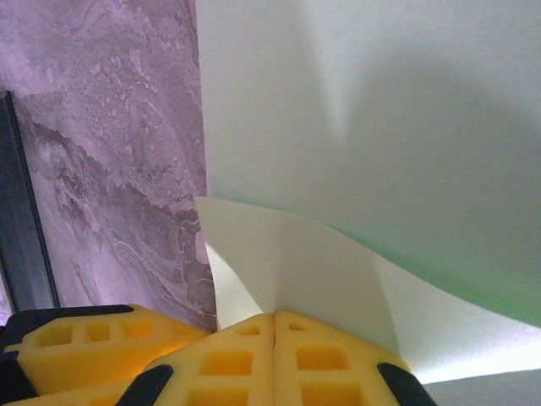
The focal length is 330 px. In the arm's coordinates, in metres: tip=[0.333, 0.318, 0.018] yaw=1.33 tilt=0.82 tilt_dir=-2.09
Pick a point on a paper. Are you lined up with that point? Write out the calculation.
Paper: pixel (276, 260)
Where the gripper would land, going straight down: (280, 325)
Gap right in the image ≈ 0.000 m
Gap up in the image ≈ 0.021 m
Image right, in the arm's axes = (cos(yaw), sin(yaw)) = (cos(1.33), sin(1.33)) = (0.238, 0.971)
Image up, in the arm's axes = (-sin(yaw), cos(yaw)) = (-0.971, 0.238)
Move = gap right · image right + gap up · image up = 0.000 · (0.238, 0.971) + 0.021 · (-0.971, 0.238) = (-0.020, 0.005) m
Target = tip + move = (0.333, 0.318) + (-0.020, 0.005) = (0.313, 0.323) m
Distance to move = √((-0.020)² + 0.005²) = 0.021 m
Lined up (within 0.02 m)? 0.021 ≥ 0.02, so no
